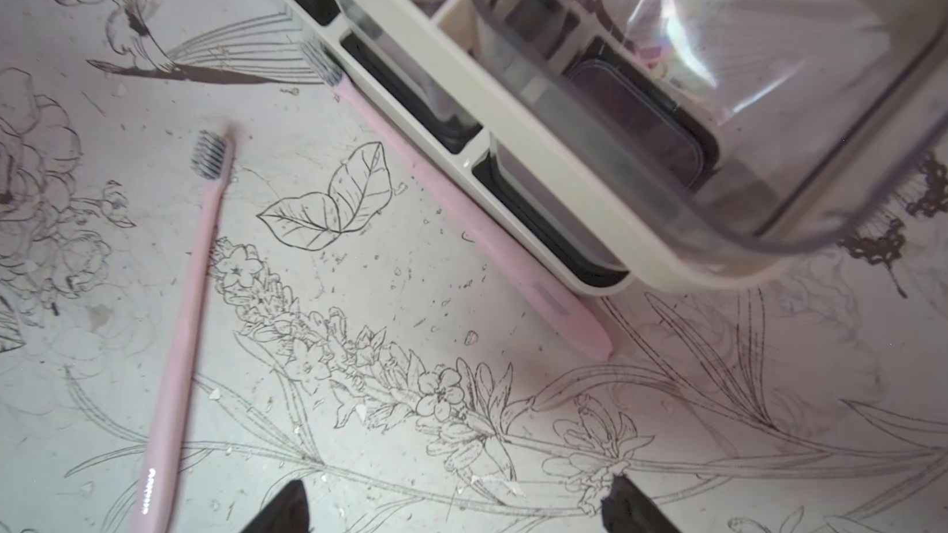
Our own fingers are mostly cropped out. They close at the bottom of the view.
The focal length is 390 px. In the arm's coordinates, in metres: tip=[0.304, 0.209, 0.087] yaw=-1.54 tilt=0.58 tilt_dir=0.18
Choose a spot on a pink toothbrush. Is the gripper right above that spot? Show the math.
Pink toothbrush: pixel (213, 152)
Spot straight below the gripper: (474, 427)
Error right in the image ≈ -0.117 m
Error up in the image ≈ 0.112 m
Image right, in the arm's axes = (cos(yaw), sin(yaw)) = (cos(-1.54), sin(-1.54)) = (0.031, -1.000)
Image up, in the arm's axes = (-sin(yaw), cos(yaw)) = (1.000, 0.031)
Move = error right × image right + error up × image up = -0.117 × (0.031, -1.000) + 0.112 × (1.000, 0.031) = (0.108, 0.120) m
New position = tip + move = (0.304, 0.209) + (0.108, 0.120) = (0.412, 0.329) m
Distance to move = √(0.108² + 0.120²) = 0.161 m
Lined up (within 0.02 m)? 0.161 ≥ 0.02, so no
